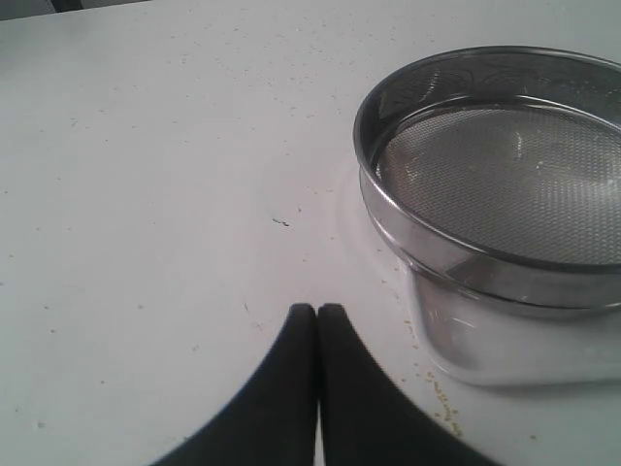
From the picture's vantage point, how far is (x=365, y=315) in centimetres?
26.6

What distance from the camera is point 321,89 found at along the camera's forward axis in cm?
45.0

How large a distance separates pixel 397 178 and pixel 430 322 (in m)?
0.106

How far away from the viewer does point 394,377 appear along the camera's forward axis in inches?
9.40

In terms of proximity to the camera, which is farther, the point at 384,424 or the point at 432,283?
the point at 432,283

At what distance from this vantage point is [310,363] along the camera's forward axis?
0.286ft

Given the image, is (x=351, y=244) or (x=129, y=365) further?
(x=351, y=244)

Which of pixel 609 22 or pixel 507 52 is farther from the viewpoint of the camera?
pixel 609 22

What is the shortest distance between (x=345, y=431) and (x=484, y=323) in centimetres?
21.0

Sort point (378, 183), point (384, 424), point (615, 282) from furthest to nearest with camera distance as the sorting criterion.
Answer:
point (378, 183) → point (615, 282) → point (384, 424)

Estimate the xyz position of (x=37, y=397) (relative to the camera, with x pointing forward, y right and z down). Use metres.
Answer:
(0.252, -0.142, 0.097)

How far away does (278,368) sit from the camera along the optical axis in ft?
0.280

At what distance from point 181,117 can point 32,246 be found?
0.169 m

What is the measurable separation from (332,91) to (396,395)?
39.3 centimetres

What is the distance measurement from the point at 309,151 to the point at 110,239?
161mm

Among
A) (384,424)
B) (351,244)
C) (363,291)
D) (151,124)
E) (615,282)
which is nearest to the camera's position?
(384,424)

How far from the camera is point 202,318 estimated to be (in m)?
0.276

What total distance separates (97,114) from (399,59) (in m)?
0.298

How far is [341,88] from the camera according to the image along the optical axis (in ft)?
1.468

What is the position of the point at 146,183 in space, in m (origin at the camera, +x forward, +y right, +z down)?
(0.374, -0.127, -0.022)

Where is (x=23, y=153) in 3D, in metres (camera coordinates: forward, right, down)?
(0.424, -0.250, -0.051)

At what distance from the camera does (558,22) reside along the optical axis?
494mm

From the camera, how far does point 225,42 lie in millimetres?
548
